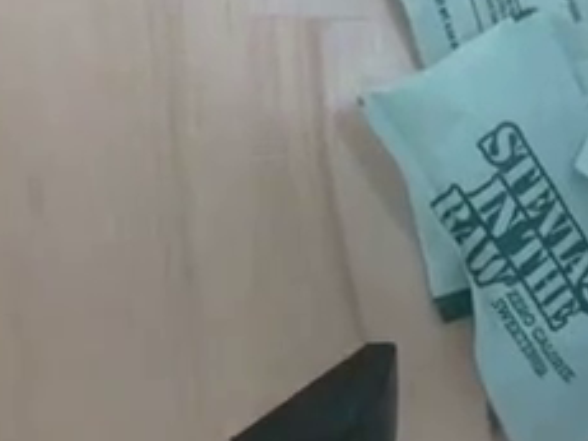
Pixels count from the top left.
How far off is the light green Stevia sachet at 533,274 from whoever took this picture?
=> Around 11.9 cm
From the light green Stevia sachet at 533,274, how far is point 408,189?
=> Around 2.3 cm
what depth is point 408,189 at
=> Around 12.4 cm
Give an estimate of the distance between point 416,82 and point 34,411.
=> Around 7.0 cm
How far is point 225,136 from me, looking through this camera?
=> Around 12.3 cm
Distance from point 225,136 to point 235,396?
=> Around 3.8 cm
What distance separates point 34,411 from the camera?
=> Around 12.2 cm
